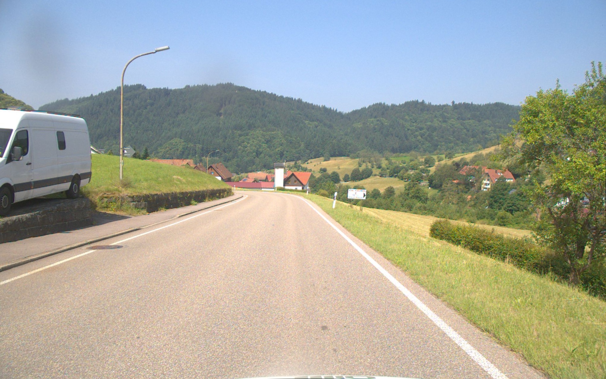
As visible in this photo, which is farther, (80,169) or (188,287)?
(80,169)

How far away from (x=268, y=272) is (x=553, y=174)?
37.7ft

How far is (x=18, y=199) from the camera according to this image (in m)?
13.3

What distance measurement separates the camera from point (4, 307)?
644 centimetres

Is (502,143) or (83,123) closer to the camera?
(83,123)

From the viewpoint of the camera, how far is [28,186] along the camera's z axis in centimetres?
1361

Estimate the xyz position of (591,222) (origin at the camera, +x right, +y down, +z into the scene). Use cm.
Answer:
(979, 118, 1762)

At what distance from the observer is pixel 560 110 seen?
19260mm

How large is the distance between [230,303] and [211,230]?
34.0 feet

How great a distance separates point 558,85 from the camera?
20.0m

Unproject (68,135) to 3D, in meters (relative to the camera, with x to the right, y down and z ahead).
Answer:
(-7.65, -1.56, 16.24)

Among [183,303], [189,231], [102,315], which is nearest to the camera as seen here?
[102,315]

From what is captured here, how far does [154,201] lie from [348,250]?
15.8m

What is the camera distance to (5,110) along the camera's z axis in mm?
14270

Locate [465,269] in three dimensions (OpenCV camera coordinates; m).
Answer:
(2.63, 1.33, 8.55)

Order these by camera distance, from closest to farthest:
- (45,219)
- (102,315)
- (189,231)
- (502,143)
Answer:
1. (102,315)
2. (45,219)
3. (189,231)
4. (502,143)

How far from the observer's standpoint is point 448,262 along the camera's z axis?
9.11m

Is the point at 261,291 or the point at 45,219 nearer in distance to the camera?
the point at 261,291

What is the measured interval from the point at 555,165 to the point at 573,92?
9.86 feet

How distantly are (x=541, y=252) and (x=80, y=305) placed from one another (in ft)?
86.5

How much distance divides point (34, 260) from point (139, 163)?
97.3 feet

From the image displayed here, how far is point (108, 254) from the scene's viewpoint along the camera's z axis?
11139 millimetres

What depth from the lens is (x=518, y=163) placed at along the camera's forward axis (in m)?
21.0
